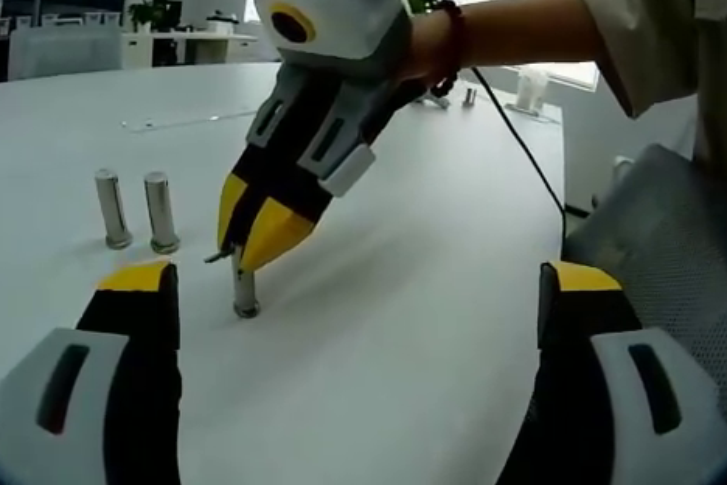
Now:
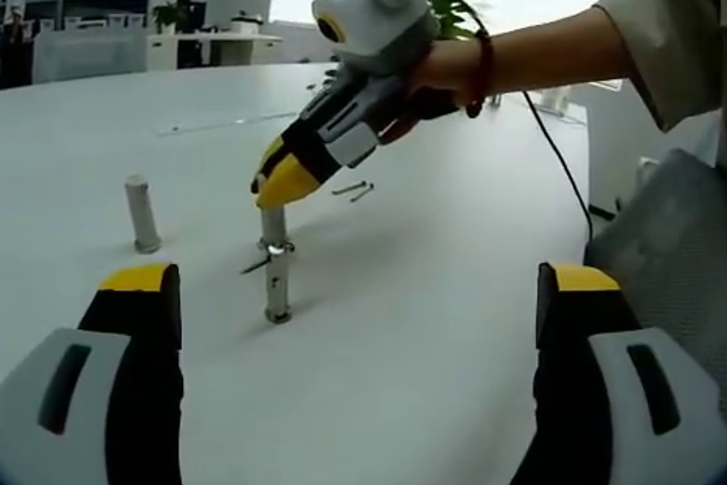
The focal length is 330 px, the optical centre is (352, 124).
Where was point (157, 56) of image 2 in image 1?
[133, 54]
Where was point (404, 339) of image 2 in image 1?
[383, 335]
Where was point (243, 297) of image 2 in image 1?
[217, 294]
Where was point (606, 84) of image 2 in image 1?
[581, 85]
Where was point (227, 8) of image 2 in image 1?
[203, 7]
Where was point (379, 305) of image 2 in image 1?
[357, 301]
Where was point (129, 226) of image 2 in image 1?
[101, 221]
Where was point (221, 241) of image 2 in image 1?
[194, 237]
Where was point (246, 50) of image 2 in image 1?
[221, 49]
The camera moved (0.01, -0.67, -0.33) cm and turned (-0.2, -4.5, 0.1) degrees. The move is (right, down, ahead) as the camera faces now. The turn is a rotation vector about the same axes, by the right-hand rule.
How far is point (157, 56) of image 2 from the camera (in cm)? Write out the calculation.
Match in image 1: (133, 54)
Lens distortion: too large to triangulate
Estimated depth ≈ 252.9 cm
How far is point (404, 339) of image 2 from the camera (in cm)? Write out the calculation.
Match in image 1: (383, 335)
Lens distortion: too large to triangulate
Estimated depth ≈ 18.7 cm
